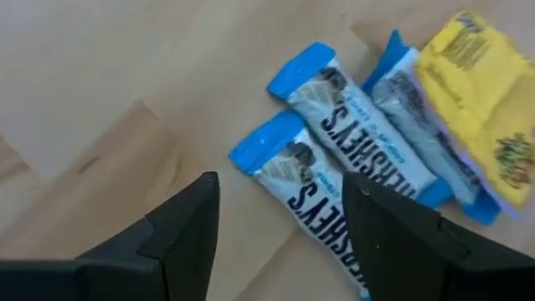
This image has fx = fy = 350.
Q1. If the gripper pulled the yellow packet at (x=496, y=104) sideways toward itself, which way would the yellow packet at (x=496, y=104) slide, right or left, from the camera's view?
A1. left

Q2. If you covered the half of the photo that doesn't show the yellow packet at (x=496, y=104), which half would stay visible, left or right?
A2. right

